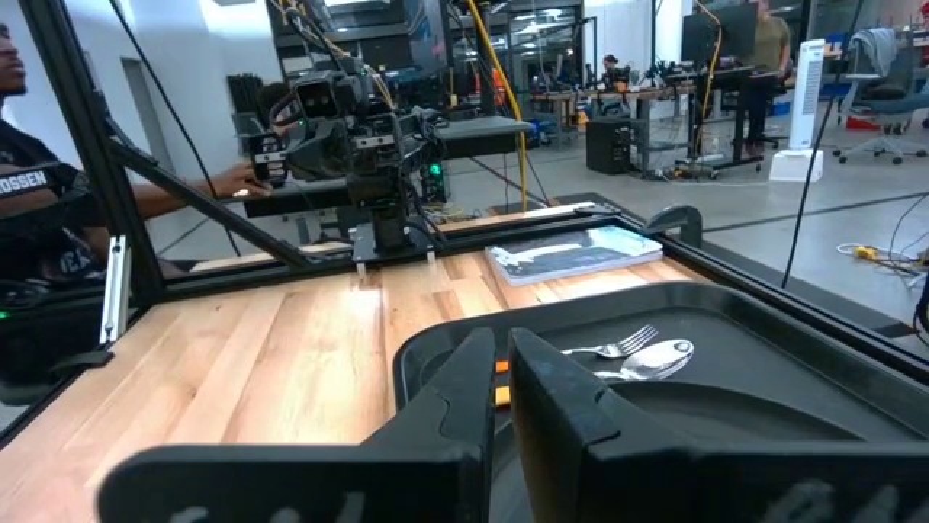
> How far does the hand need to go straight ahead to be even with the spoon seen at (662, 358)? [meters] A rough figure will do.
It's 0.26 m.
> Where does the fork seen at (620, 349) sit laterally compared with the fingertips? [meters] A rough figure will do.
For the fork seen at (620, 349): 0.14 m right.
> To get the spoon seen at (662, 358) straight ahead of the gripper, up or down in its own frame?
The gripper should go down.
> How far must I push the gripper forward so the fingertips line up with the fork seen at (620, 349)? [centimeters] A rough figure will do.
The fork seen at (620, 349): 29 cm.
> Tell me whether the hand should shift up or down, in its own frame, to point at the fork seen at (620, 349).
It's down.
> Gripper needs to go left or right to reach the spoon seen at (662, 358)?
Right for the spoon seen at (662, 358).
